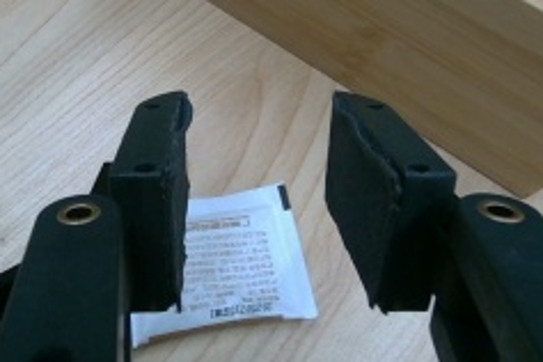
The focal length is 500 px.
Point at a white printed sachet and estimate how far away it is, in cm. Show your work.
Pixel: (232, 269)
Edges: (204, 198), (224, 322)
Apparent size = √((224 − 204)² + (322 − 198)²) = 126 px
Actual size ≈ 4.4 cm
Depth = focal length × actual size / apparent size = 500 × 4.4 / 126 = 17.5 cm
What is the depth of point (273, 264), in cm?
16.7
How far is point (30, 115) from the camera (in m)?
0.19
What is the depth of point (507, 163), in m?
0.20
